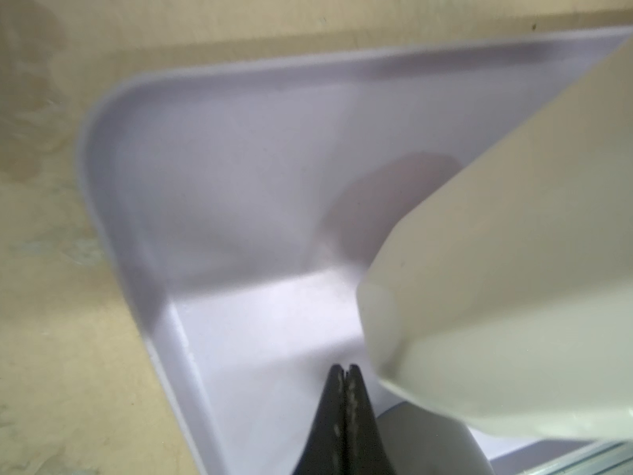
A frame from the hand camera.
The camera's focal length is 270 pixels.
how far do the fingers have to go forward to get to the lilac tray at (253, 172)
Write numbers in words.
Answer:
Five centimetres.
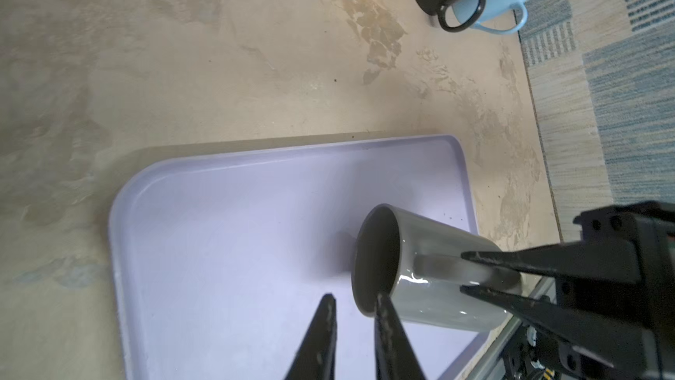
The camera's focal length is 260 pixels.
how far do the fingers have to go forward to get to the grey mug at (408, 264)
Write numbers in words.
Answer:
Seven centimetres.
